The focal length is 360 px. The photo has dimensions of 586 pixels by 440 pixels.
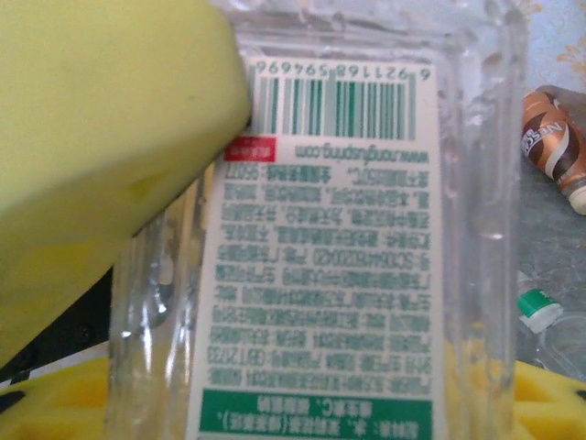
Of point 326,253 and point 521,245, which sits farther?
point 521,245

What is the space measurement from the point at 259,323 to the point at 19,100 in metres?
0.04

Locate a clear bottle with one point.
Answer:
(330, 257)

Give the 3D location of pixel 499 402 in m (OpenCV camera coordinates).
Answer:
(0.033, 0.031, 0.058)

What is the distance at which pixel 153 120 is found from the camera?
0.03m

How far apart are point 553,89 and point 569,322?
0.942 feet

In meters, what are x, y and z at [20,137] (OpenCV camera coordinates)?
(-0.022, -0.006, 0.029)

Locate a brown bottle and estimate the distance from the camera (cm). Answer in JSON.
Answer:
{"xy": [552, 137], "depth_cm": 40.0}

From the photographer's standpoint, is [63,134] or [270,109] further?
[270,109]

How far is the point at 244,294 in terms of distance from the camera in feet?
0.17

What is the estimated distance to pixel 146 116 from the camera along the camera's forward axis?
0.112 feet

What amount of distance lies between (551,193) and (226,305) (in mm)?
480

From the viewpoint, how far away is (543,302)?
30.9cm

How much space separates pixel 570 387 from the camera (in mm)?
65

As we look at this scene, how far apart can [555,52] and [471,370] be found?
1.613 feet

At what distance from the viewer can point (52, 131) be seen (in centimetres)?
3.0

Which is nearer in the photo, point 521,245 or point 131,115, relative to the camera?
point 131,115

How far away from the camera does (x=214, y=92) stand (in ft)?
0.13

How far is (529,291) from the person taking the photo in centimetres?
32.1
